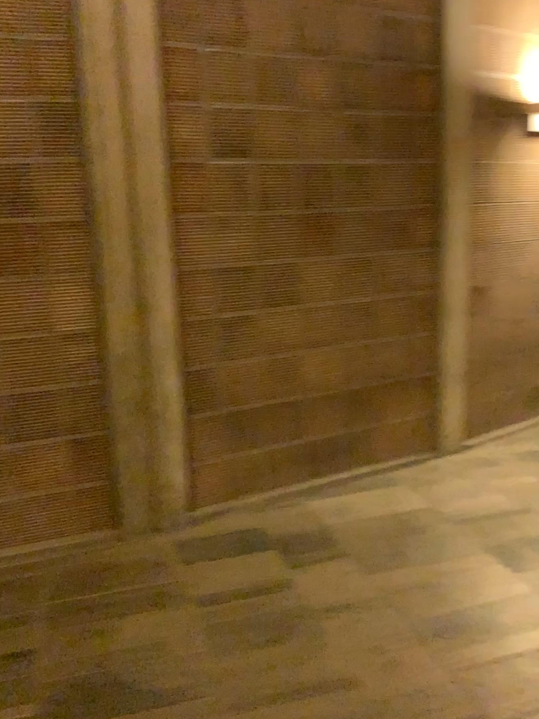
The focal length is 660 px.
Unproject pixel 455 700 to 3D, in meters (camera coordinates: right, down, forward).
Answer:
(0.60, 1.09, 2.15)

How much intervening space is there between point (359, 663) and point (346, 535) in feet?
3.10

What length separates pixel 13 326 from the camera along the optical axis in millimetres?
2961

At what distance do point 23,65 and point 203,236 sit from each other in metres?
1.06

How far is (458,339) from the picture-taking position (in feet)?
13.5

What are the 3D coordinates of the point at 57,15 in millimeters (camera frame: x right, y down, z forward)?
(-899, -1455, 2784)

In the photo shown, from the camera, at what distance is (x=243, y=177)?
3.28 meters

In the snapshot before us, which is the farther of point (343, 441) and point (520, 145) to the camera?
point (520, 145)

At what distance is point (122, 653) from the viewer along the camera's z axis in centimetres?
245

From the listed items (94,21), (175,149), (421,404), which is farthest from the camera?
(421,404)

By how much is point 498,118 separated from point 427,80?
2.05 ft

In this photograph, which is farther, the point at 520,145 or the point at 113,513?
the point at 520,145

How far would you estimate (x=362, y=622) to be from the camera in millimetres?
2568

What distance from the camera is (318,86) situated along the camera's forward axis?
11.1 feet

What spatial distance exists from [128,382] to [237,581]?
3.42 feet

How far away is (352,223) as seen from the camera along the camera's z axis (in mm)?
3624

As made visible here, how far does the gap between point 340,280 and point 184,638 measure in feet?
6.54

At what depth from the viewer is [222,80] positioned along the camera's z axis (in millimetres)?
3138

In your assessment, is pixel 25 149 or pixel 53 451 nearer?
pixel 25 149

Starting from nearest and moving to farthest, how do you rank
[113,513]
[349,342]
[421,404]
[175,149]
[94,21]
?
1. [94,21]
2. [175,149]
3. [113,513]
4. [349,342]
5. [421,404]

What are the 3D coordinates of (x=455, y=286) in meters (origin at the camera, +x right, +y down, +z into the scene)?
(1.13, -0.44, 4.03)

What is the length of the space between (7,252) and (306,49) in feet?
5.79

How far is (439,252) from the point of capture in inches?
156
